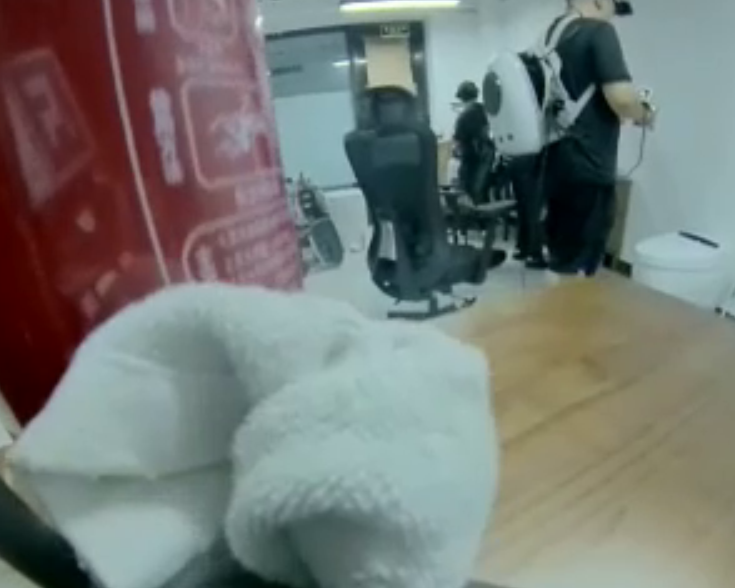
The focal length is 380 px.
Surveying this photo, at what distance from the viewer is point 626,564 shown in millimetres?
152

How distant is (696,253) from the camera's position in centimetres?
171.7

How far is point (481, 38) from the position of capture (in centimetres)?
407.3

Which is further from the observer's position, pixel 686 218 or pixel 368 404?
pixel 686 218

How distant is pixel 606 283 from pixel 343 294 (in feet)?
7.681

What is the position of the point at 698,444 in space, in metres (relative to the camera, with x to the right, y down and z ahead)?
(0.266, 0.106, 0.224)

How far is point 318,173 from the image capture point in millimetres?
4829

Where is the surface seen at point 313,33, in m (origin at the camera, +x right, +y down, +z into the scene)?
(-0.632, -3.152, 4.238)

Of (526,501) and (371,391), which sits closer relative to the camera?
(371,391)

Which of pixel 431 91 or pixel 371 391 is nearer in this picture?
pixel 371 391

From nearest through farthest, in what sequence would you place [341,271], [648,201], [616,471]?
[616,471] → [648,201] → [341,271]

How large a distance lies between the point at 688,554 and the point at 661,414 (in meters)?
0.145

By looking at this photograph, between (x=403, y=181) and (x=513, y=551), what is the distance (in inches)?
55.41

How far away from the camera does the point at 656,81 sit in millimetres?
2100

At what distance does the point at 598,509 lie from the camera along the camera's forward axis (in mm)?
191

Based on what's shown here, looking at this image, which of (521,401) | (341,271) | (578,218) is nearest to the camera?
(521,401)

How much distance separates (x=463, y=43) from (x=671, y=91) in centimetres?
274.9

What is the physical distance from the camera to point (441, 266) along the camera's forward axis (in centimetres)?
154.2

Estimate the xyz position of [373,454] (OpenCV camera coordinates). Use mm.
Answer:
(1, 29, 64)

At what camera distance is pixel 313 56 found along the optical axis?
14.240ft

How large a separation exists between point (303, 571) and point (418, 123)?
4.916ft

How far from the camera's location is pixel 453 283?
5.261ft

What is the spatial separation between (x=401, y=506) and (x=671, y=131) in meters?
3.048
